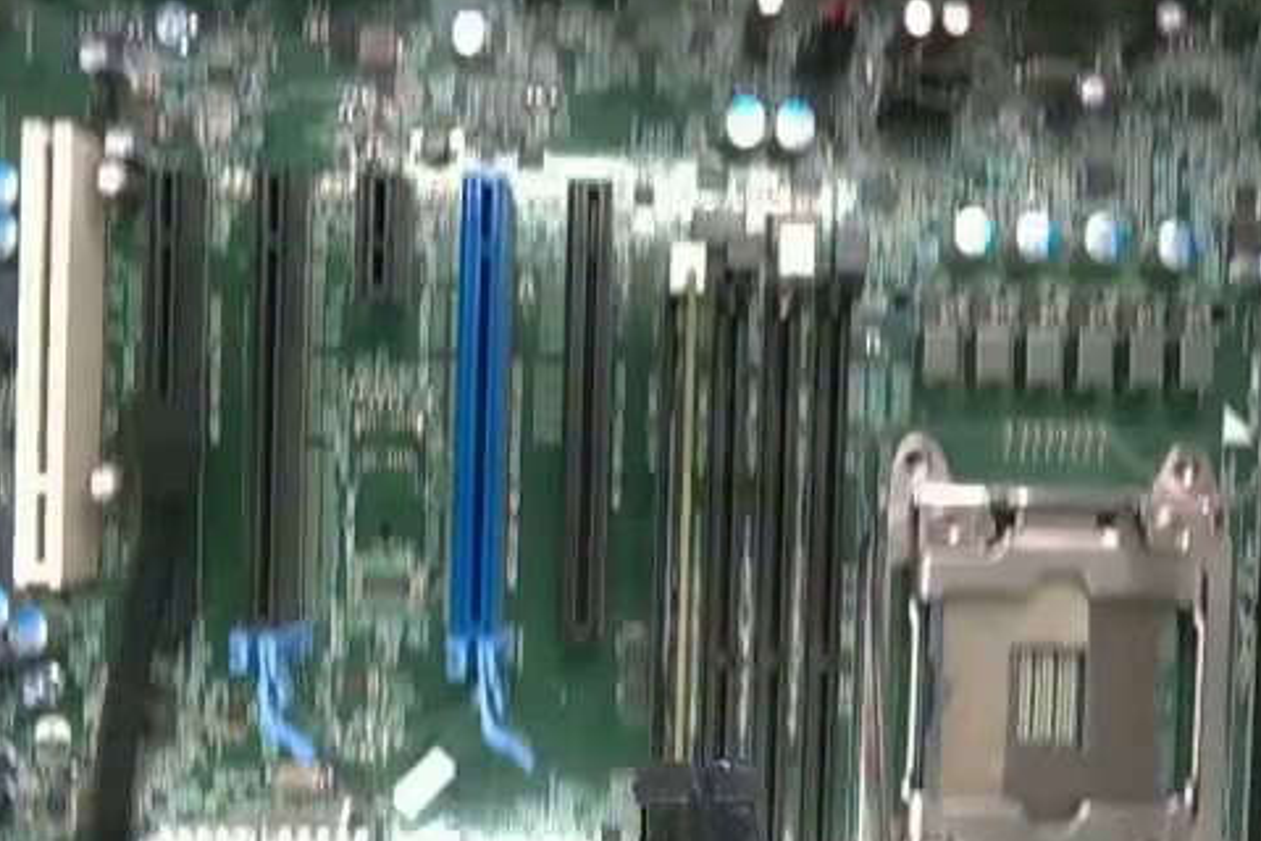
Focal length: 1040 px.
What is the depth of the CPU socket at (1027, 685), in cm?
21.7
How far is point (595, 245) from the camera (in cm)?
20.5
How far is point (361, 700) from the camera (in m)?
0.210
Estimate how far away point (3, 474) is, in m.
0.207
